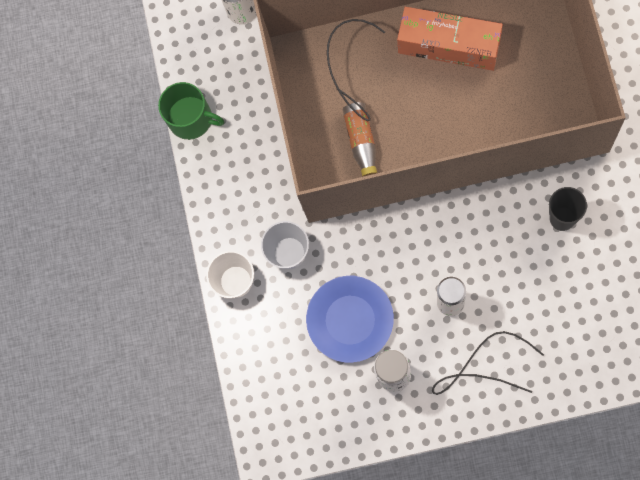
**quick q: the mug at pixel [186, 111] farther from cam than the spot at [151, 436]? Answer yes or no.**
No.

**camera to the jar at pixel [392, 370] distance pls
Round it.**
2.3 meters.

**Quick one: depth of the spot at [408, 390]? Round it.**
2.4 meters.

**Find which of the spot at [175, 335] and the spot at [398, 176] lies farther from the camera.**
The spot at [175, 335].

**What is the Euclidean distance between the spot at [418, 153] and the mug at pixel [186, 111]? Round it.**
0.5 meters.

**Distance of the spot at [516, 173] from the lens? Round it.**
2.5 meters.

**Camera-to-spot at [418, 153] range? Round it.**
2.5 meters.

